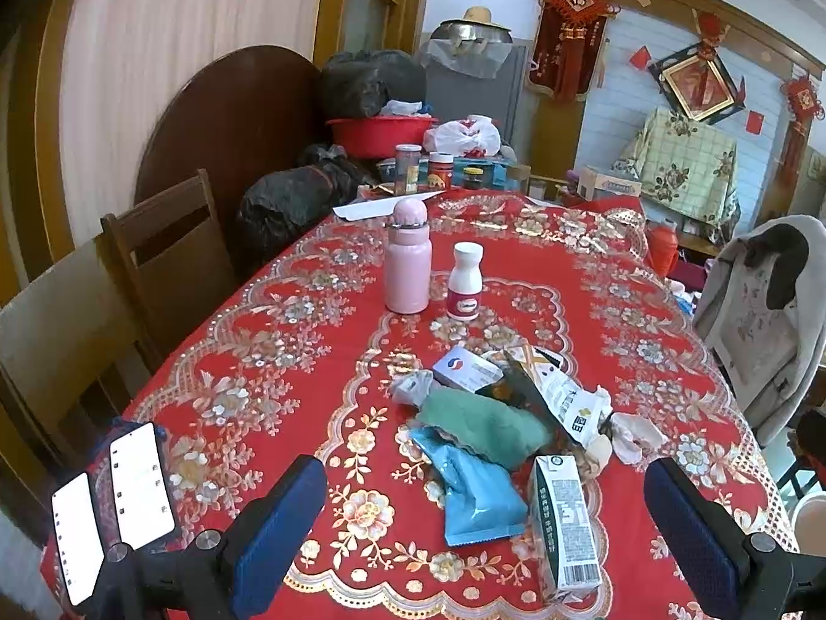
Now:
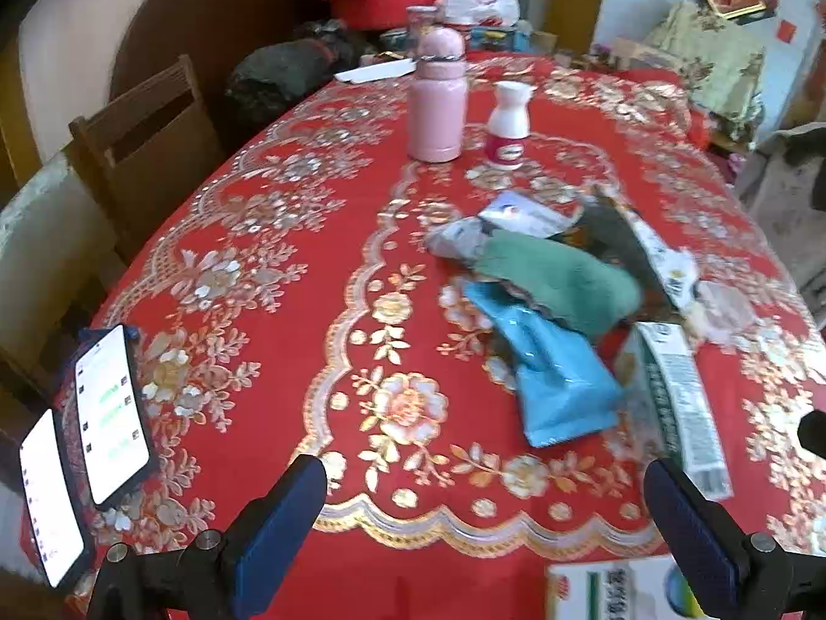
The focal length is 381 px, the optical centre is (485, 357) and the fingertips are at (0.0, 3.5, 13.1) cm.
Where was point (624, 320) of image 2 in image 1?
[537, 452]
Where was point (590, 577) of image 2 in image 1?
out of view
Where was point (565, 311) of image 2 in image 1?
[484, 449]
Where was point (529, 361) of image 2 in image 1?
[454, 486]
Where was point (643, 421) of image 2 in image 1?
[538, 531]
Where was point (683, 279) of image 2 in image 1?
[588, 416]
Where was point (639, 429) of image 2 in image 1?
[537, 536]
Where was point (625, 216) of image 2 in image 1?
[532, 375]
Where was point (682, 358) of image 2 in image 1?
[570, 482]
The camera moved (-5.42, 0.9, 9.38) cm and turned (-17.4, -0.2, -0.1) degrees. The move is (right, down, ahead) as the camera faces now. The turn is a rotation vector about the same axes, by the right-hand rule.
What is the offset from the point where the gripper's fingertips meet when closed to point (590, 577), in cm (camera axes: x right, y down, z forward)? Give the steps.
Match in image 1: out of view, so can't triangulate
Depth by eye ~ 15.7 cm
Right of the camera ~ 5.1 cm
Down from the camera ~ 10.6 cm
From the fingertips = (right, down, depth) - fingertips = (5.1, 10.6, 15.7) - (0.0, 3.5, 13.1) = (5.1, 7.1, 2.6) cm
If I closed now, would that point be between the fingertips? no
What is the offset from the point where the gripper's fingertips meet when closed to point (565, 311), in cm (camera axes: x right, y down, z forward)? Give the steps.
Match in image 1: (484, 449)
Lens distortion: small
Corrected for the turn = (484, 449) rotated by (17.4, 0.2, 0.1) degrees = (485, 332)
Parallax in x = 485 - 565 = -80 px
Pixels from centre = 485 - 485 = 0 px
Depth = (focal length * move right - pixels from centre * move ahead) / parallax = (381 * (-5.42) - 0 * 9.38) / (-80) = (-2065.02 - 0) / (-80) = -2065.02 / (-80) = 25.8 cm
Right of the camera ~ 5.6 cm
Down from the camera ~ -3.2 cm
From the fingertips = (right, down, depth) - fingertips = (5.6, -3.2, 25.8) - (0.0, 3.5, 13.1) = (5.6, -6.7, 12.7) cm
If I closed now, would that point be between the fingertips? no
